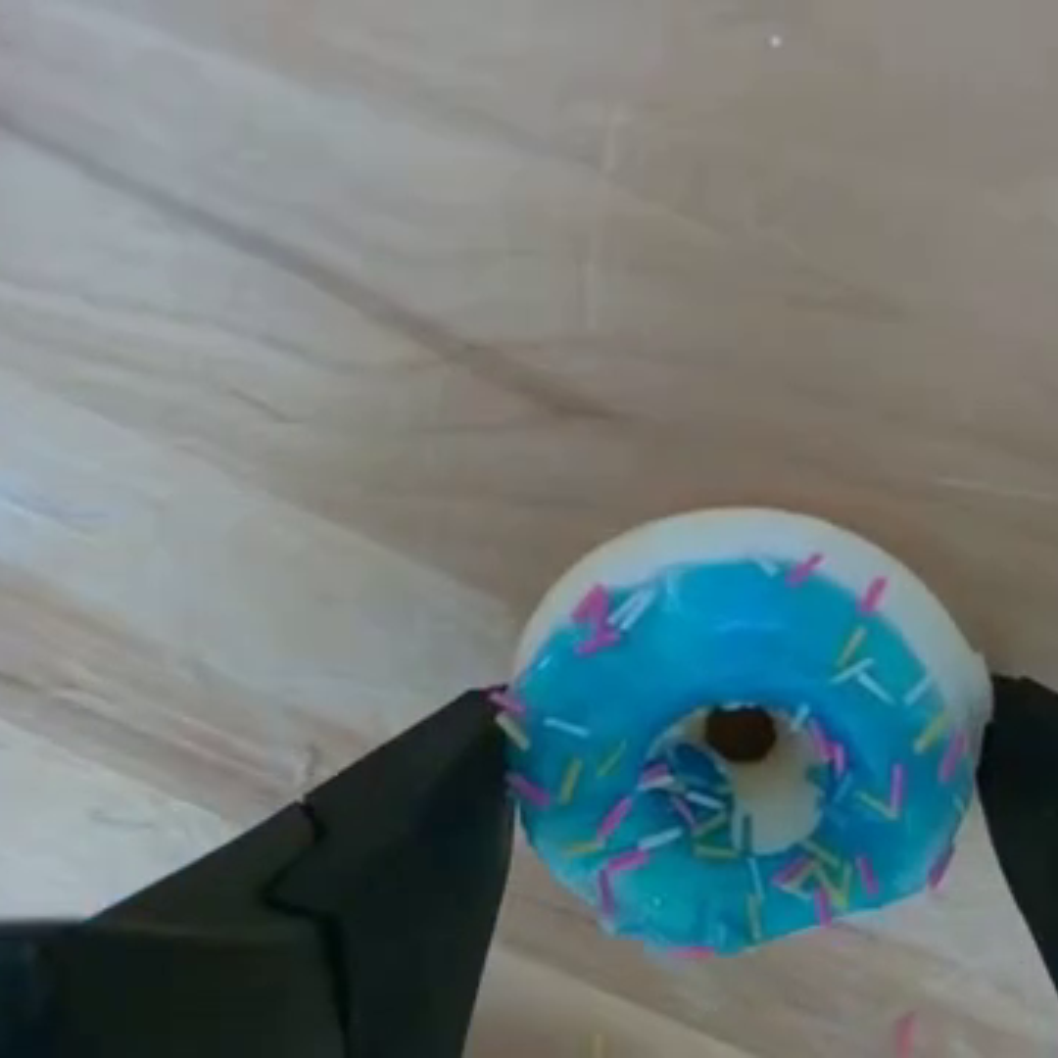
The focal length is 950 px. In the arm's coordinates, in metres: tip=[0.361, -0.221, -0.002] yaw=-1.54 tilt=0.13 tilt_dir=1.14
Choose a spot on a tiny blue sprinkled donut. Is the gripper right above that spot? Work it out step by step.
Tiny blue sprinkled donut: pixel (730, 771)
Where the gripper would land: (739, 704)
Offset right in the image ≈ 0.000 m
Offset up in the image ≈ -0.005 m
Image right, in the arm's axes = (cos(yaw), sin(yaw)) = (cos(-1.54), sin(-1.54)) = (0.031, -1.000)
Image up, in the arm's axes = (-sin(yaw), cos(yaw)) = (1.000, 0.031)
Move = offset right × image right + offset up × image up = 0.000 × (0.031, -1.000) + (-0.005) × (1.000, 0.031) = (-0.005, 0.000) m
Target = tip + move = (0.361, -0.221) + (-0.005, 0.000) = (0.356, -0.221) m
Length of the move = √((-0.005)² + 0.000²) = 0.005 m
Lined up (within 0.02 m)? 0.005 < 0.02, so yes
